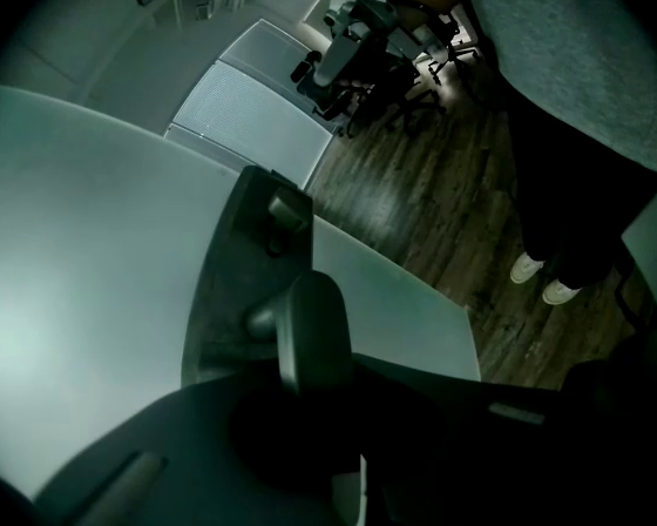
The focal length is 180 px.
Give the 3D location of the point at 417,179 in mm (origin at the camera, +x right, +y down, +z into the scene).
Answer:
(649, -624, 1156)

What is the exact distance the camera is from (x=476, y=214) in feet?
2.554

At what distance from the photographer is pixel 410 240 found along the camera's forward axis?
1.075 m

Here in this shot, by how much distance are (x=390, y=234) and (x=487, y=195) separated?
66.4cm

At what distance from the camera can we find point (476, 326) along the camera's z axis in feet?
2.111

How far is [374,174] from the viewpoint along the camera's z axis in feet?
5.039

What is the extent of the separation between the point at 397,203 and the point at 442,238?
0.477m

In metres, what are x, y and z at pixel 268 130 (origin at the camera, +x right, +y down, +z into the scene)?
(-0.860, -1.877, 2.121)

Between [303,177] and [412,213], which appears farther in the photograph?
[303,177]

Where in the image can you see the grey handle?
[315, 329]

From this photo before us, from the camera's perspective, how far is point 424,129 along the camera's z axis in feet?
3.973

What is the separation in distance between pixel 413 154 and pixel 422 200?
0.502m

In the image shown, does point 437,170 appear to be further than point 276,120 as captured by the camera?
No

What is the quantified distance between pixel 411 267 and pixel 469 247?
1.159 feet

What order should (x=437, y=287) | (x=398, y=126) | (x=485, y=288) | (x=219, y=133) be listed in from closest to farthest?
(x=485, y=288), (x=437, y=287), (x=398, y=126), (x=219, y=133)

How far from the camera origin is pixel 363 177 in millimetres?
1663

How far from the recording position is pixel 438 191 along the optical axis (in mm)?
1000

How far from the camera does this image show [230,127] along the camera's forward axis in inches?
73.87
